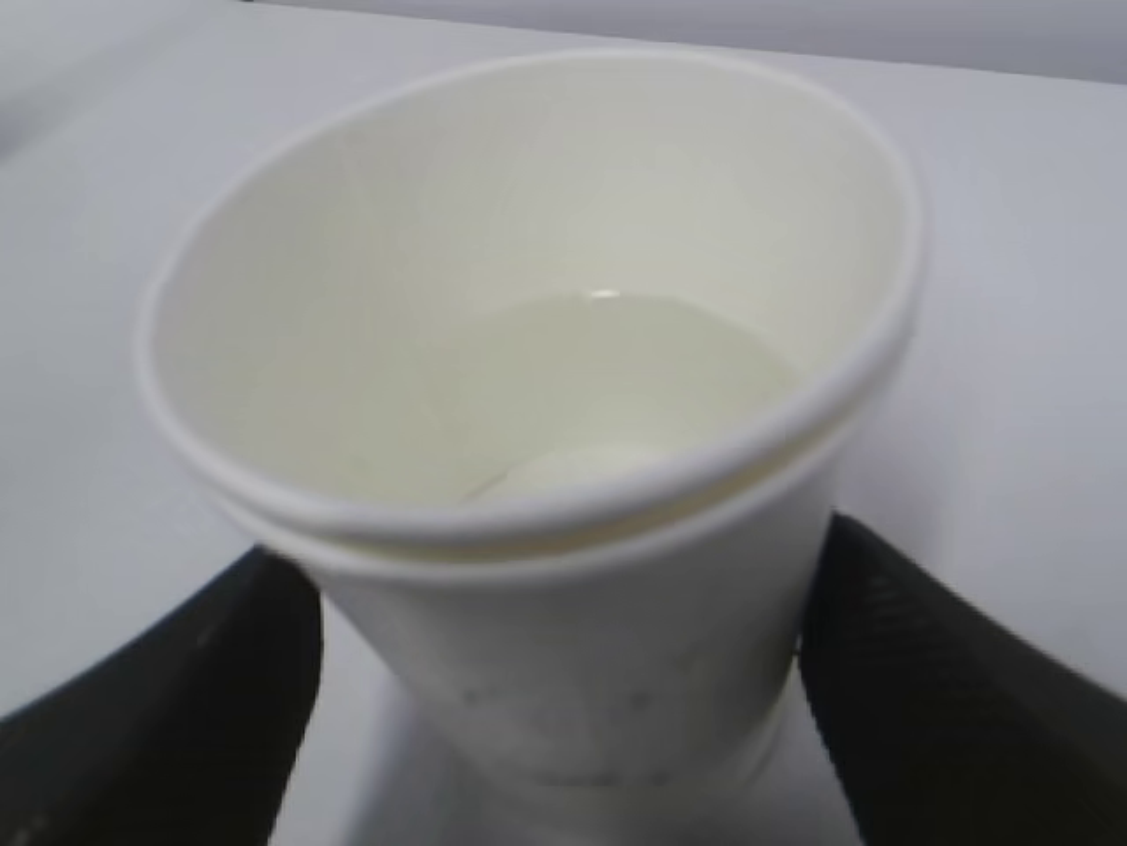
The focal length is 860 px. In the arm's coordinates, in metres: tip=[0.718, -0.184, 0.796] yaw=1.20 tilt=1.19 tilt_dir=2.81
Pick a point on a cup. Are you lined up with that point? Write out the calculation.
Cup: pixel (525, 351)
Going straight down, the gripper lands at: (576, 672)
Gap right in the image: about -0.004 m
Gap up in the image: about 0.036 m
Image right, in the arm's axes = (cos(yaw), sin(yaw)) = (cos(1.20), sin(1.20)) = (0.362, 0.932)
Image up, in the arm's axes = (-sin(yaw), cos(yaw)) = (-0.932, 0.362)
Move = gap right * image right + gap up * image up = -0.004 * (0.362, 0.932) + 0.036 * (-0.932, 0.362) = (-0.035, 0.009) m
Target = tip + move = (0.718, -0.184) + (-0.035, 0.009) = (0.683, -0.175) m
Distance to move = sqrt((-0.035)^2 + 0.009^2) = 0.036 m
Lined up (within 0.02 m)? 0.036 >= 0.02, so no
